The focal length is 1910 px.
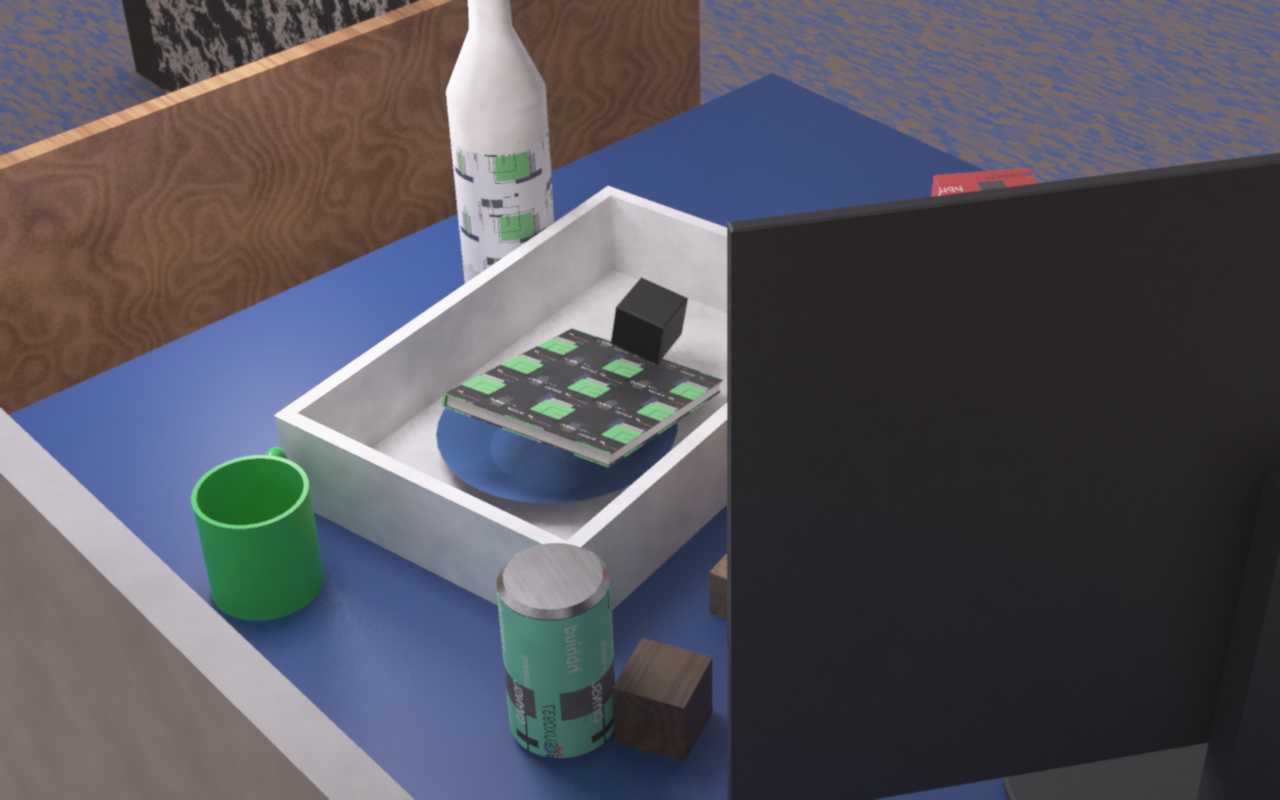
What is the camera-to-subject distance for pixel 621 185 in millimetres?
1711

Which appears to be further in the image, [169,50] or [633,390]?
[169,50]

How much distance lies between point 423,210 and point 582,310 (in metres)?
0.329

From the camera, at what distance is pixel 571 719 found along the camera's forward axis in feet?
3.708

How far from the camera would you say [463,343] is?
57.18 inches

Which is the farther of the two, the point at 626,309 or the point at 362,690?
the point at 626,309

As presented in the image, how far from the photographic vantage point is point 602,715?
3.753ft

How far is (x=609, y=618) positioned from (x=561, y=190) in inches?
26.48

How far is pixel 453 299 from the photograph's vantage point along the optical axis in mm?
1430

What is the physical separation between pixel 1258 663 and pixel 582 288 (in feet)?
2.421

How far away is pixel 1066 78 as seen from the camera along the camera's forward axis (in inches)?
146.31

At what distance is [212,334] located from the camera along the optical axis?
1.536m

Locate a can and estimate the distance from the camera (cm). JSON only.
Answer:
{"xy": [557, 649], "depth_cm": 109.5}

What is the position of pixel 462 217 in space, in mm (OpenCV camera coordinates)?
(-140, -144, 1508)

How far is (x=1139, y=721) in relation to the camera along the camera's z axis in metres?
1.005

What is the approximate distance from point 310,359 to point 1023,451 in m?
0.765

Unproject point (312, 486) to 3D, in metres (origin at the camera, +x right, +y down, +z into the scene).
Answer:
(-0.229, 0.060, 1.335)

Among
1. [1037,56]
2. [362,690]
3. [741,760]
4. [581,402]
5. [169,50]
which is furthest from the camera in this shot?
[1037,56]
